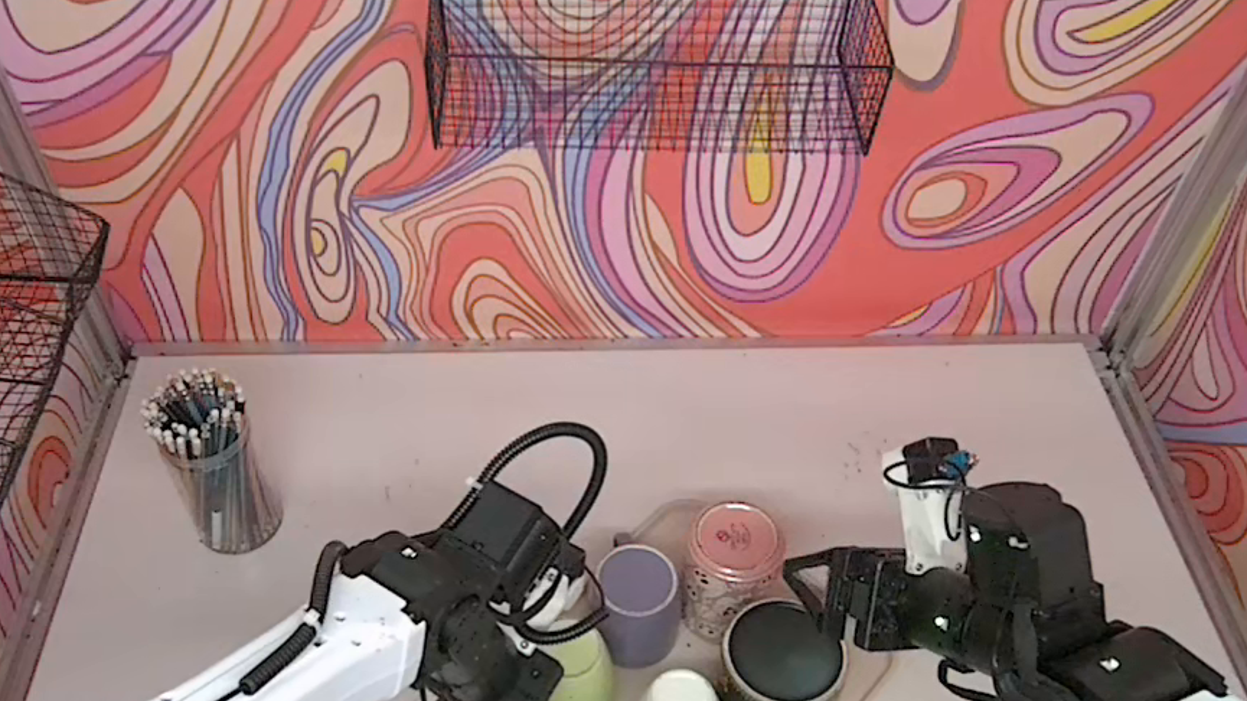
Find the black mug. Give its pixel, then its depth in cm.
(779, 691), 82.6 cm
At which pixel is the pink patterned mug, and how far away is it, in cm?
(733, 548), 91.9 cm
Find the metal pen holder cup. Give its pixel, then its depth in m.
(231, 502), 1.008 m
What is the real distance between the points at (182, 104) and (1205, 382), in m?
1.090
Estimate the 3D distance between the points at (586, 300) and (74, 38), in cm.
57.6
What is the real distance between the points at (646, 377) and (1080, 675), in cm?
73.4
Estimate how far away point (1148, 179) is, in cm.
110.9
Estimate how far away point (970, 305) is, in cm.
125.1
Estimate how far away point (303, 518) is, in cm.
108.1
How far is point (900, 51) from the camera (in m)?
0.999
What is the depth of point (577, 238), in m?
1.168
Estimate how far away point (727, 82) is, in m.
1.034
